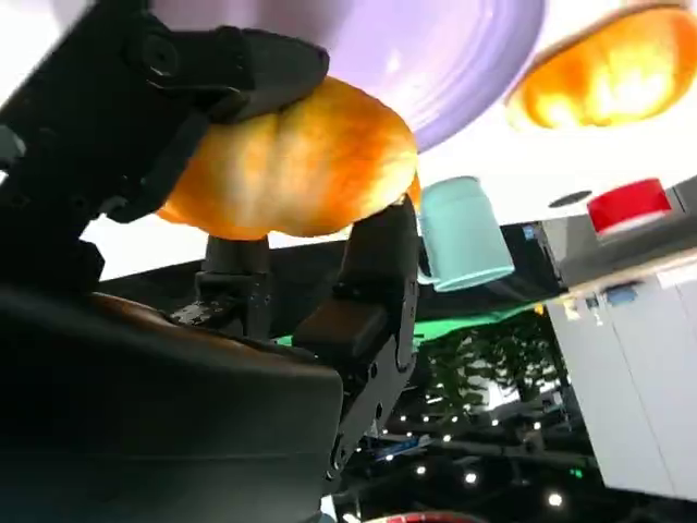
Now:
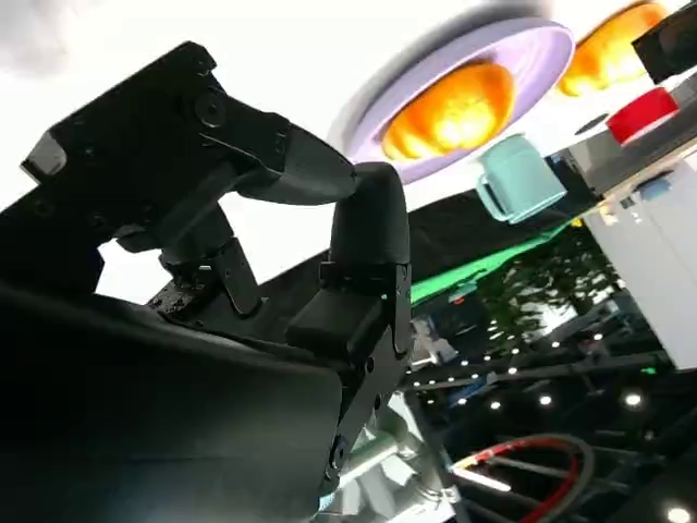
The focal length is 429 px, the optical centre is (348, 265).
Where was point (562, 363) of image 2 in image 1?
[496, 443]
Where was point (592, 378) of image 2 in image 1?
[522, 467]
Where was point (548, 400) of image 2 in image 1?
[473, 478]
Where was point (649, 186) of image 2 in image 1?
[617, 292]
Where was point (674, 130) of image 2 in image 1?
[653, 243]
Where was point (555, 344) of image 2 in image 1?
[495, 423]
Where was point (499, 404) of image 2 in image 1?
[424, 470]
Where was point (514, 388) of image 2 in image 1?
[444, 457]
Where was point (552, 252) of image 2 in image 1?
[512, 331]
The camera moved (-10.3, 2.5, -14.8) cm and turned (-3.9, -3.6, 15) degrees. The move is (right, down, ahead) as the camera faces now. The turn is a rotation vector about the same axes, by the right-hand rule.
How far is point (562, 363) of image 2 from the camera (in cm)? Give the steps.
In image 1: (496, 443)
Lens distortion: small
Without the rotation = (496, 443) rotated by (3.9, 3.6, -15) degrees = (561, 367)
Shift in y = 367 - 363 = 4 px, too small to triangulate
Depth ≈ 492.2 cm
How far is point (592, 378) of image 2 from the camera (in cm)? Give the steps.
In image 1: (522, 467)
Lens distortion: small
Without the rotation = (522, 467) rotated by (3.9, 3.6, -15) degrees = (592, 383)
Shift in y = 383 - 378 = 5 px, too small to triangulate
Depth ≈ 468.8 cm
